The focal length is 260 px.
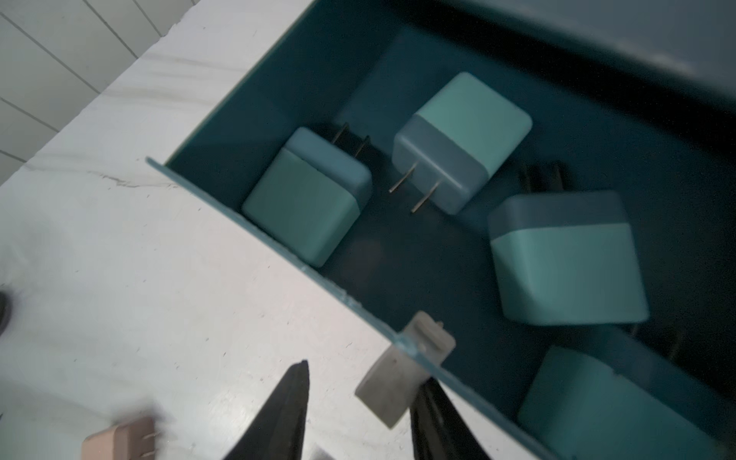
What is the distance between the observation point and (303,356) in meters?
0.255

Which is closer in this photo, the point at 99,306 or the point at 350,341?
the point at 350,341

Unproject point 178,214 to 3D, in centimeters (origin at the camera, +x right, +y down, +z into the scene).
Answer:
(-21.5, -1.7, 30.6)

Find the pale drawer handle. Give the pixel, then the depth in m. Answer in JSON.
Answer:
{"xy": [397, 391], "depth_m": 0.079}

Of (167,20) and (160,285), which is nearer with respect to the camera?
(160,285)

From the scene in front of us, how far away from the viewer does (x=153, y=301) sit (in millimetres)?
278

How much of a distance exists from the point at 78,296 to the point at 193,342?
0.147m

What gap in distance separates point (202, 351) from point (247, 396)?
6.3 centimetres

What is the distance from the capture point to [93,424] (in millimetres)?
247

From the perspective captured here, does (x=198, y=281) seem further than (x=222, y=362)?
Yes

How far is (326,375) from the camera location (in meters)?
0.249

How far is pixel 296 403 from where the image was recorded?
0.240 feet

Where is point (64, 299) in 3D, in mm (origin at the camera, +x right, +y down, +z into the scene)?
(-325, 72, 284)

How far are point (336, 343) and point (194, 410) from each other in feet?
0.480

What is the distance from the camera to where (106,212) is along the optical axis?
312 millimetres

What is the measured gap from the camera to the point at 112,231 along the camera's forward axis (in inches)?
11.98

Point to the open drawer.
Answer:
[418, 255]

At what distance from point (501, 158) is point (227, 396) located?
0.295 meters

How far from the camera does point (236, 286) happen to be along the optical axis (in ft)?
0.912
